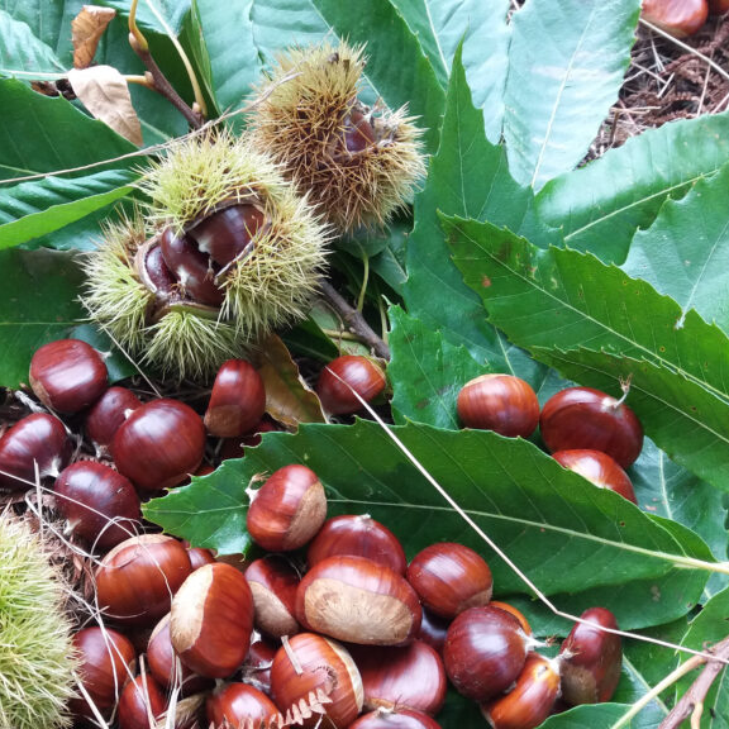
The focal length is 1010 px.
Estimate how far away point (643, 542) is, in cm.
23.4
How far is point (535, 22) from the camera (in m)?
0.318
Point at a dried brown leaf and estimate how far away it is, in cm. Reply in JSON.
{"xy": [108, 99], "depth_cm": 30.1}
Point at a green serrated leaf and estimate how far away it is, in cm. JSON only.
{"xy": [486, 491], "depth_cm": 24.5}
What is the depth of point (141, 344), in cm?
29.5
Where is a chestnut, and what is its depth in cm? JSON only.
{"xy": [358, 603], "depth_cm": 22.9}
